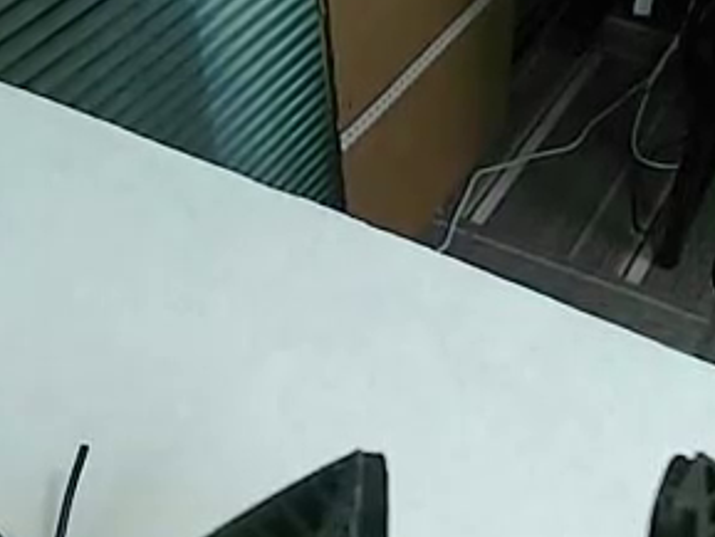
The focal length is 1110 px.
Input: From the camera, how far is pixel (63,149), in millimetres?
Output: 593
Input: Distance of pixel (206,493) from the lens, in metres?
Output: 0.450
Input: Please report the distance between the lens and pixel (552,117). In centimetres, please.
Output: 167.7
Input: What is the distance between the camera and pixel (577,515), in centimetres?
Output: 43.3
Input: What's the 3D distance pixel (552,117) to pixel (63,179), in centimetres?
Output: 119.9
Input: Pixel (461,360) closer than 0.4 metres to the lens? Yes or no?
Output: No
